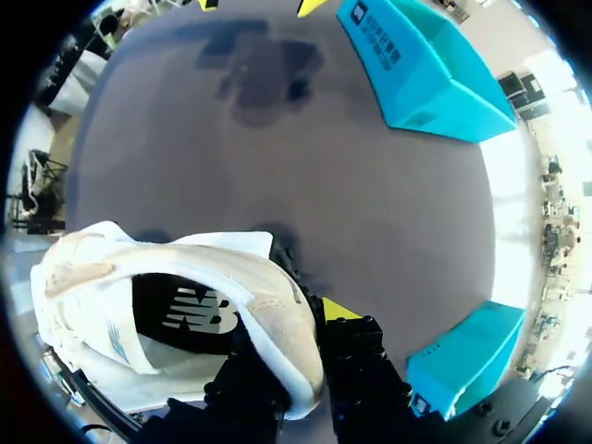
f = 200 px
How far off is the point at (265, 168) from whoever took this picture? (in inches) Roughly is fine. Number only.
9
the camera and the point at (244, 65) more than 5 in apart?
Yep
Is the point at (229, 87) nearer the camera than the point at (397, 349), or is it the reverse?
point at (229, 87)
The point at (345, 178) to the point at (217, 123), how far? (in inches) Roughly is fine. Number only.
7
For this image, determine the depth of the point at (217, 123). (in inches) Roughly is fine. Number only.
8
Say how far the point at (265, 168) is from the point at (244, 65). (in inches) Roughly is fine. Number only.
8
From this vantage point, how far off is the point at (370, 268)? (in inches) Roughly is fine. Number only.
10
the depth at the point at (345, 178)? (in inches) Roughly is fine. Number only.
10
